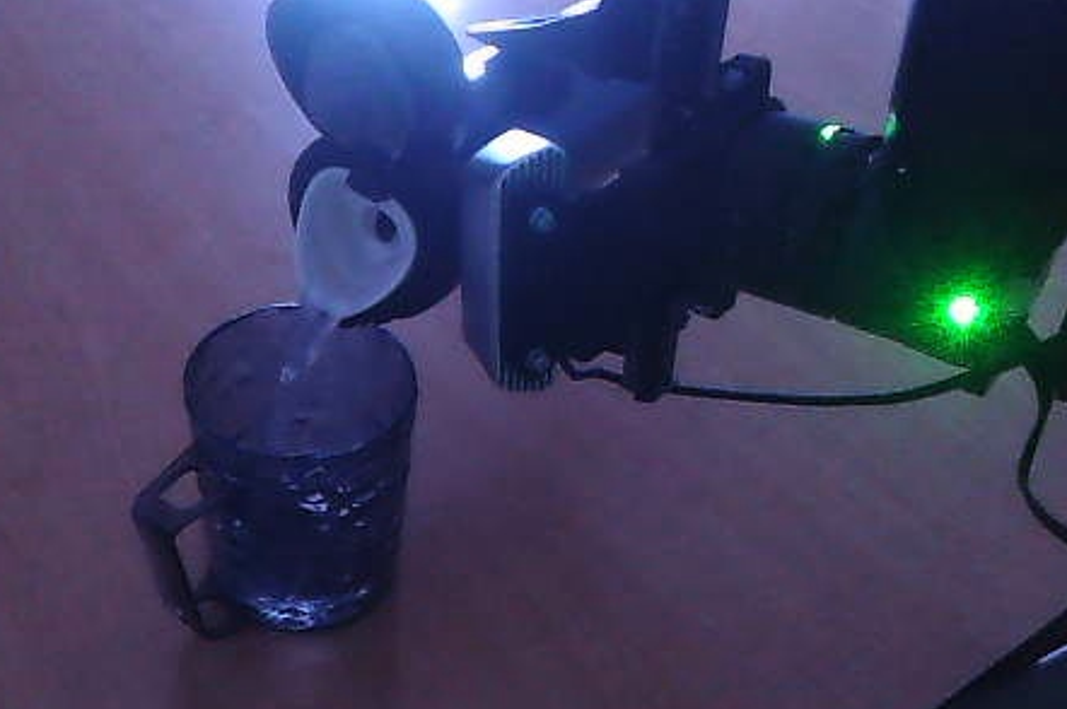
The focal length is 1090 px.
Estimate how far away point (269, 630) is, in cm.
40.9
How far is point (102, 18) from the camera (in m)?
0.754
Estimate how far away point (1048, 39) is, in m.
0.246
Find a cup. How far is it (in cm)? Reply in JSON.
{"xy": [281, 514], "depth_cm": 35.9}
